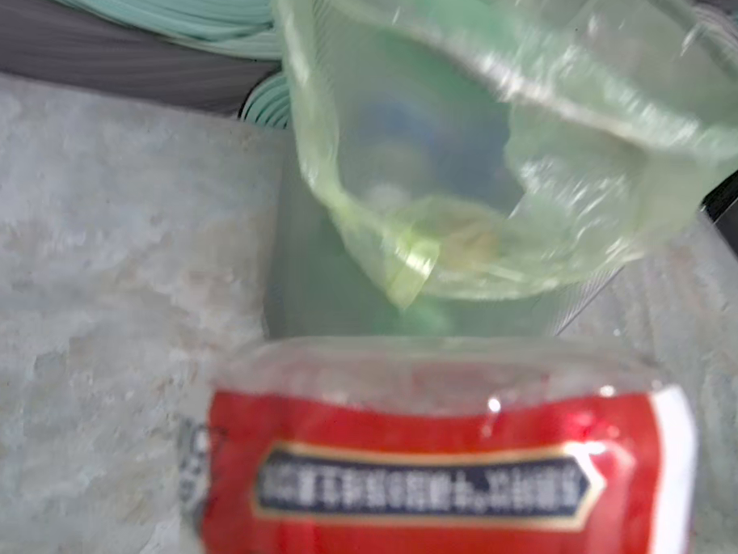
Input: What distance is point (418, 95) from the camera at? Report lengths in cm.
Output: 20.4 centimeters
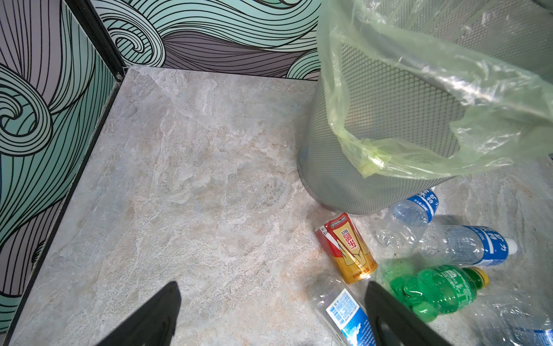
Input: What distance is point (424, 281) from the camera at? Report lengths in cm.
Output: 29.5 centimeters
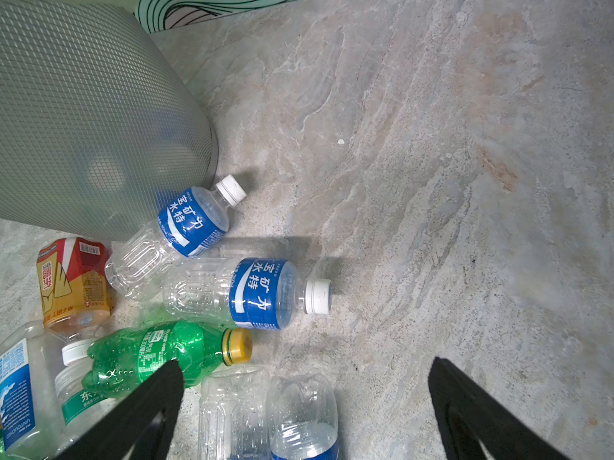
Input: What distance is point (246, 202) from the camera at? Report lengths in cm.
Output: 32.7 centimeters
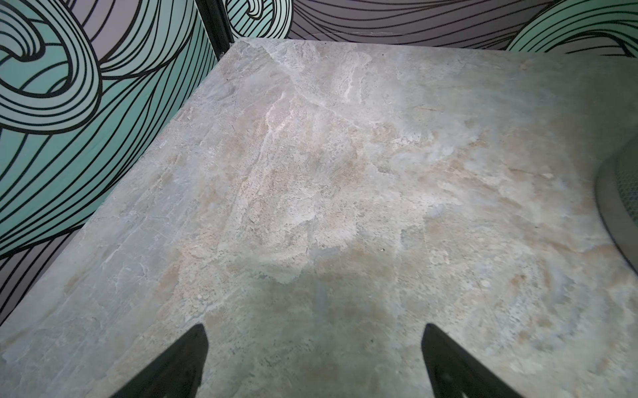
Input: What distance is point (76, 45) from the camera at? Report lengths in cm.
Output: 21.8 centimeters
